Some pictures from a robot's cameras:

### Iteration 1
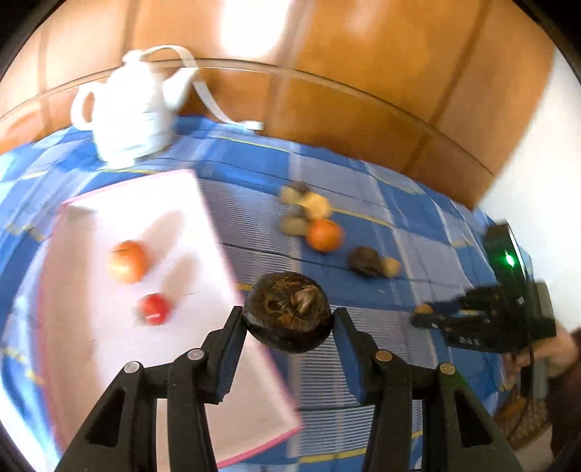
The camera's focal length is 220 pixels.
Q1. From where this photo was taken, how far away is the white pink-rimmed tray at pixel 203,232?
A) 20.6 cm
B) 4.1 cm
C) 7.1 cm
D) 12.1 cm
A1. A

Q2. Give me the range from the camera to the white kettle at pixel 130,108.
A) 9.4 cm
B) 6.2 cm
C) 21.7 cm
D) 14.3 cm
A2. C

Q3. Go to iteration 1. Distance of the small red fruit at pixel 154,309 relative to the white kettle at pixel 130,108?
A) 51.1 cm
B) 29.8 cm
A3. B

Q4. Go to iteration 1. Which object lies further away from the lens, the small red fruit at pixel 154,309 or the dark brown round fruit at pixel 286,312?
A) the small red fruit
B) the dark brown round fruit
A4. A


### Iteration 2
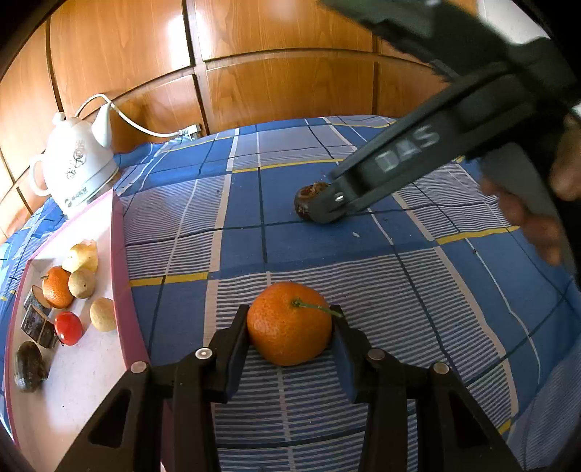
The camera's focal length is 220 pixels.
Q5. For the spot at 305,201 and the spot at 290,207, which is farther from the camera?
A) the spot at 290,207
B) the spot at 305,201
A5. A

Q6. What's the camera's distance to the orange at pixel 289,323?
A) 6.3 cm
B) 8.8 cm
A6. B

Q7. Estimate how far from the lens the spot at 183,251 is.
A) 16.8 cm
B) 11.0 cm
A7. A

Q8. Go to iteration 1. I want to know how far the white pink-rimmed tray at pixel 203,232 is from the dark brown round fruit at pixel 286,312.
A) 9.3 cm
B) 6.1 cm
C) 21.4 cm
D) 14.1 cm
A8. D

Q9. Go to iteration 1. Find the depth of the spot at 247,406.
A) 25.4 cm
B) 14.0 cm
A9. B

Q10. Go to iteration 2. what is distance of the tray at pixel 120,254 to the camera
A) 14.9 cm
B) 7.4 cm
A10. A

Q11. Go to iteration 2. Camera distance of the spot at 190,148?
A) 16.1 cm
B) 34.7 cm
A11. B

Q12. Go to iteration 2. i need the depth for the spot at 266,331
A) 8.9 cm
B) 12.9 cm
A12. A

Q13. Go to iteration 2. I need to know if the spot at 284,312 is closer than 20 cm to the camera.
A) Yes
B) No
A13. A

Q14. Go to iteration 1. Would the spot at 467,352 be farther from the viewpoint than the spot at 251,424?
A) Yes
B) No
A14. A

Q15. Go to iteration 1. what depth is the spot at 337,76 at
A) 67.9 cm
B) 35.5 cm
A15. B

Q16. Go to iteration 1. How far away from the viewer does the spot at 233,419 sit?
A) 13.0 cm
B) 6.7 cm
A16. A

